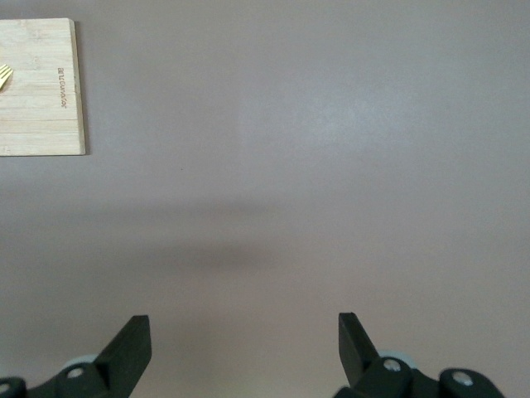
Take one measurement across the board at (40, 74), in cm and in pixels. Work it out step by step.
Actual size ≈ 23.8 cm
Opposite edges: (39, 19), (42, 154)
Size in pixels = √((42 - 39)² + (154 - 19)²) = 135 px
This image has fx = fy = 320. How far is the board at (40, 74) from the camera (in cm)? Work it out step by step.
Distance = focal length · actual size / size in pixels = 320 · 23.8 / 135 = 56.4 cm
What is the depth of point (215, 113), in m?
0.59
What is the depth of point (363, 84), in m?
0.56
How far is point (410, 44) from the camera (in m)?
0.55
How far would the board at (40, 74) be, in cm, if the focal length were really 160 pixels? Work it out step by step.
Distance = focal length · actual size / size in pixels = 160 · 23.8 / 135 = 28.2 cm
